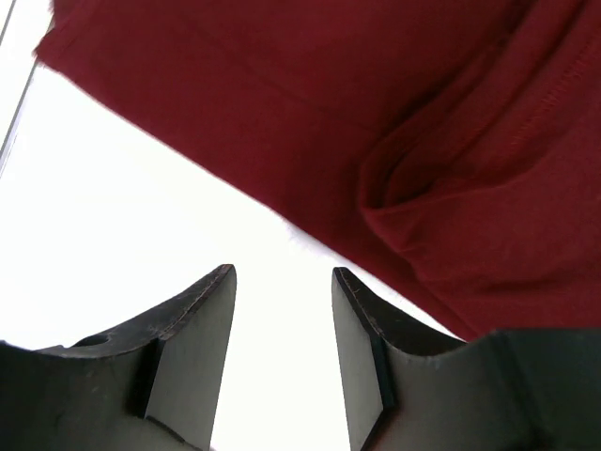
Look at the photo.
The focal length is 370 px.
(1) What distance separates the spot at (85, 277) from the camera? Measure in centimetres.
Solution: Approximately 25.3 centimetres.
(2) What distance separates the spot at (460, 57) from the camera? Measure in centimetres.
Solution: Approximately 17.8 centimetres.
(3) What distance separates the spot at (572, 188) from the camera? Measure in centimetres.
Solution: Approximately 18.2 centimetres.
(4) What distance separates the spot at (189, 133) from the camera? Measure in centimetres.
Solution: Approximately 21.4 centimetres.
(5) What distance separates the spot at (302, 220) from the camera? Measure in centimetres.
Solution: Approximately 21.4 centimetres.
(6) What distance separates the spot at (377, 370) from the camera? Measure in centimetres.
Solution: Approximately 7.0 centimetres.
